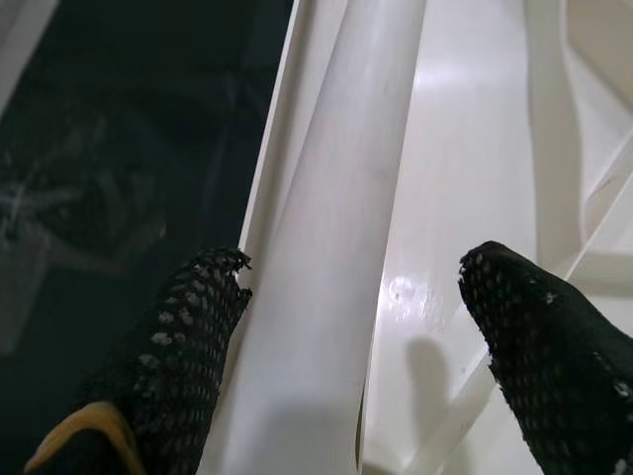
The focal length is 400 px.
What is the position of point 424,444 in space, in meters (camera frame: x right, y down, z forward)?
(0.039, 0.077, 0.142)

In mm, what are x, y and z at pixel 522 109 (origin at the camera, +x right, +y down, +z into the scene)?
(100, -58, 191)

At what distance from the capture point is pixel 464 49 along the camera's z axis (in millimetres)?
202

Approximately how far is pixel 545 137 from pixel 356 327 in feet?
0.463

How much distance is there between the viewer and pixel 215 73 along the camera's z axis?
213mm

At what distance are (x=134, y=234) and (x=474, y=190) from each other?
0.157m

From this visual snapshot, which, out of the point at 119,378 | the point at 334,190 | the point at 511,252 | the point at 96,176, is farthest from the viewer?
the point at 96,176

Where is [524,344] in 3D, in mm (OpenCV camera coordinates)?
(38, 21, 72)

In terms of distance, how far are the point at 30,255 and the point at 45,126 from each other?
0.238ft

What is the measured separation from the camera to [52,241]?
18.7 cm

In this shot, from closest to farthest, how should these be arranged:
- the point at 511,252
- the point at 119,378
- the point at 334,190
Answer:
the point at 119,378, the point at 511,252, the point at 334,190

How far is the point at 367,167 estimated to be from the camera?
127mm

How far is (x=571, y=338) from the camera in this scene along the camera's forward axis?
65 millimetres

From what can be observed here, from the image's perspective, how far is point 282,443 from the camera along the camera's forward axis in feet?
0.317

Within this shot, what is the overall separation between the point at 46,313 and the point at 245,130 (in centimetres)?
12.2

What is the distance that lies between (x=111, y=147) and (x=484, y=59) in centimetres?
19.3

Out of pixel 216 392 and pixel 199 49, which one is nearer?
pixel 216 392

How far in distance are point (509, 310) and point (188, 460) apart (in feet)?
0.208

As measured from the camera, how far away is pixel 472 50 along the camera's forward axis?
0.202m

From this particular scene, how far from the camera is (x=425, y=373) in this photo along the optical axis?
0.152 meters

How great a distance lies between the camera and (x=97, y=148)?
8.00 inches

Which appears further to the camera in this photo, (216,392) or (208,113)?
(208,113)

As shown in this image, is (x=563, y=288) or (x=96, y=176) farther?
(x=96, y=176)
